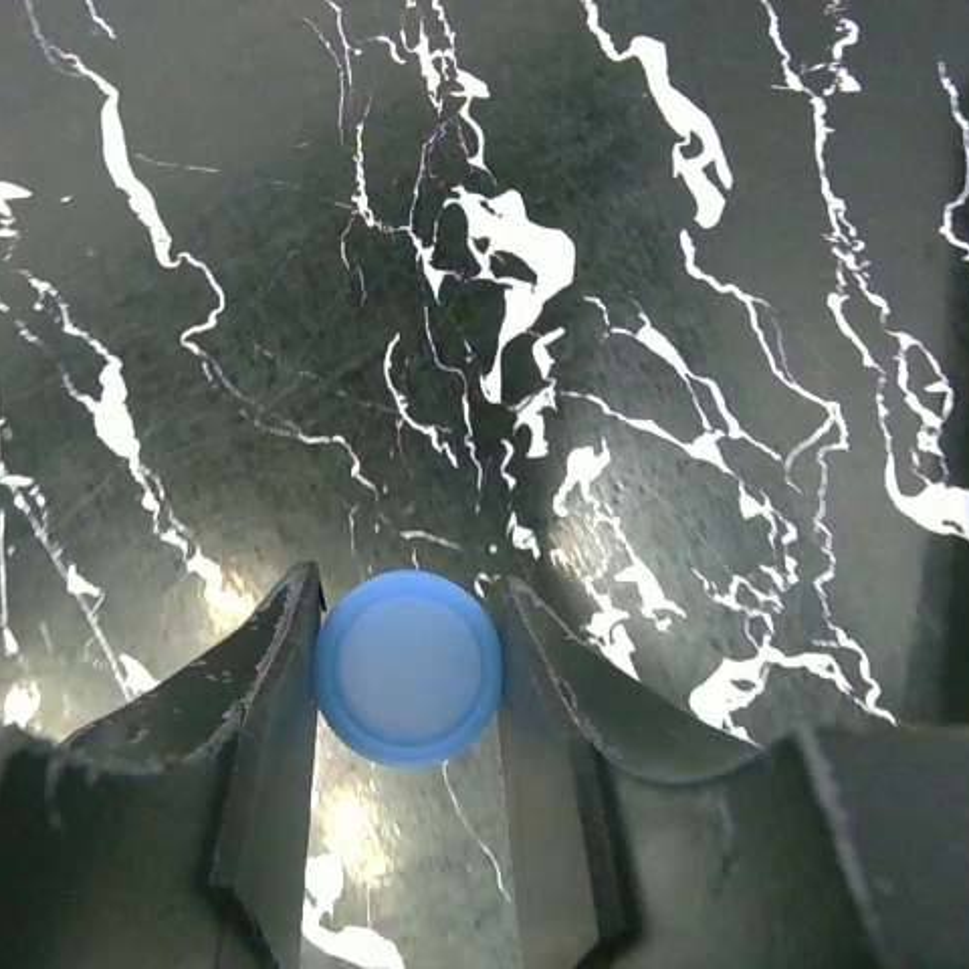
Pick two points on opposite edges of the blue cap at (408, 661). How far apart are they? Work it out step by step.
Real size ≈ 3.2 cm
Endpoints: (408, 572), (408, 766)
Apparent size = 766 − 572 = 194 px
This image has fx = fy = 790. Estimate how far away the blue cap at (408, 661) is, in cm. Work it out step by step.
Distance from the camera = focal length × real size / apparent size = 790 × 3.2 / 194 = 13.0 cm
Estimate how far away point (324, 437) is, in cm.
22.8
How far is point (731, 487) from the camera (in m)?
0.222
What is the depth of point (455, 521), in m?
0.229
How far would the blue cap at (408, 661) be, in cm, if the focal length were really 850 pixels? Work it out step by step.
Distance from the camera = focal length × real size / apparent size = 850 × 3.2 / 194 = 14.0 cm
